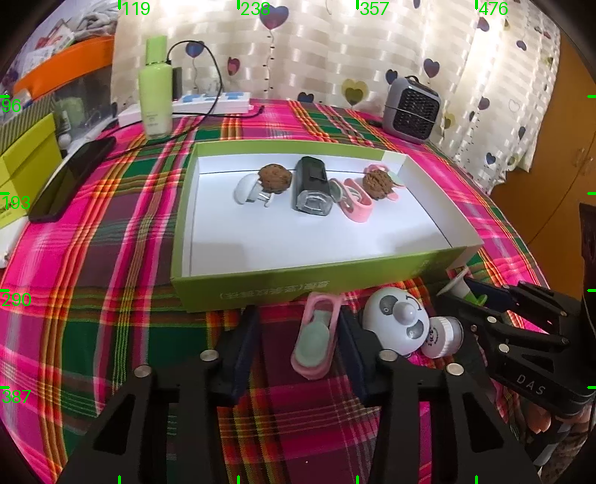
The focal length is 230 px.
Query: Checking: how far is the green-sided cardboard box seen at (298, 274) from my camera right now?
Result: The green-sided cardboard box seen at (298, 274) sits about 11.2 centimetres away.
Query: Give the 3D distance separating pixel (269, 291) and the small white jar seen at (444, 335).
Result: roughly 10.8 centimetres
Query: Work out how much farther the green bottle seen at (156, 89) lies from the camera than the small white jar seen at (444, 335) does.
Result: Looks like 8.4 centimetres.
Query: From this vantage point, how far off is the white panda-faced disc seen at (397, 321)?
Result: Around 12.0 centimetres.
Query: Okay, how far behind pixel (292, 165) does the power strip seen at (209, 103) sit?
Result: The power strip seen at (209, 103) sits 8.5 centimetres further back.
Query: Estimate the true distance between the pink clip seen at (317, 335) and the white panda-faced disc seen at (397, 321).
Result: It's about 4.9 centimetres.
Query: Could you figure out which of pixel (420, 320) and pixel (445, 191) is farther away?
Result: Pixel (445, 191) lies farther out.
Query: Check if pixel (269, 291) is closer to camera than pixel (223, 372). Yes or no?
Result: no
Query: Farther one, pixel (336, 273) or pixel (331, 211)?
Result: Pixel (331, 211) is the more distant one.
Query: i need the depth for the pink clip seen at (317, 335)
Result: Approximately 10.9 centimetres.
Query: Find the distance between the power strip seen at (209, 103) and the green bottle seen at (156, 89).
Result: Somewhere around 12.1 centimetres.
